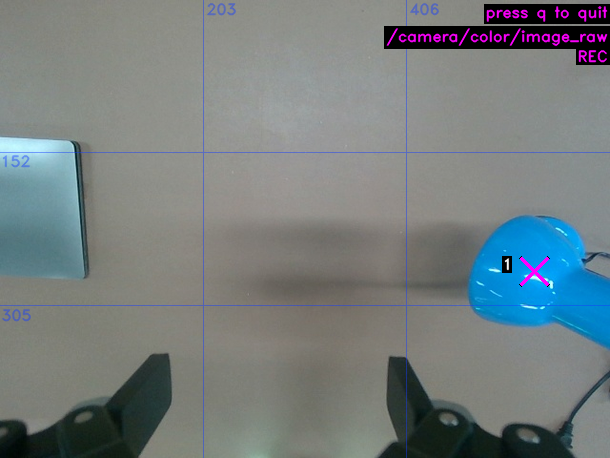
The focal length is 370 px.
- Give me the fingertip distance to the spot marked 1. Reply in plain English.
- About 0.271 meters straight-line.
